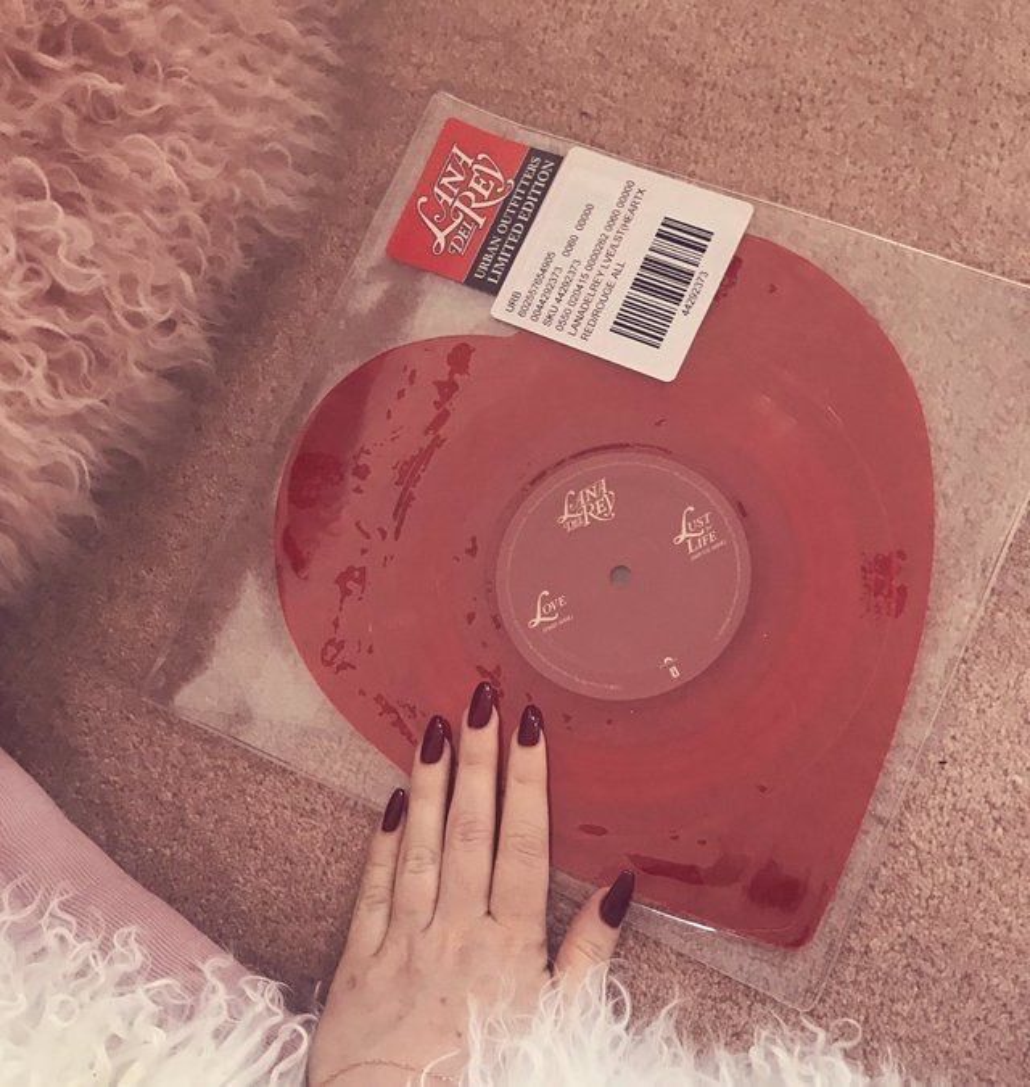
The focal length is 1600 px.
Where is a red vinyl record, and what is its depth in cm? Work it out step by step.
Pixel: (638, 580)
Endpoints: (304, 435), (903, 696)
Size in pixels = sqrt((903 - 304)^2 + (696 - 435)^2) = 653 px
True size ≈ 25.3 cm
Distance from the camera = focal length * true size / size in pixels = 1600 * 25.3 / 653 = 62.0 cm
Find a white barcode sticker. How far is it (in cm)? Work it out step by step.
Pixel: (623, 263)
Endpoints: (491, 311), (749, 218)
Size in pixels = sqrt((749 - 491)^2 + (311 - 218)^2) = 274 px
True size ≈ 11.0 cm
Distance from the camera = focal length * true size / size in pixels = 1600 * 11.0 / 274 = 64.2 cm
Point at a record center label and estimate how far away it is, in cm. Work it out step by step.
Pixel: (622, 575)
Endpoints: (509, 630), (737, 517)
Size in pixels = sqrt((737 - 509)^2 + (630 - 517)^2) = 254 px
True size ≈ 9.9 cm
Distance from the camera = focal length * true size / size in pixels = 1600 * 9.9 / 254 = 62.4 cm
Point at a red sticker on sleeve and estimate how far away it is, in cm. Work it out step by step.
Pixel: (472, 205)
Endpoints: (427, 271), (517, 144)
Size in pixels = sqrt((517 - 427)^2 + (271 - 144)^2) = 156 px
True size ≈ 6.4 cm
Distance from the camera = focal length * true size / size in pixels = 1600 * 6.4 / 156 = 65.6 cm
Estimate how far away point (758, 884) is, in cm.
60.7
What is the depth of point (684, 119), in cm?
66.2
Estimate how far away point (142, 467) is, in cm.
66.6
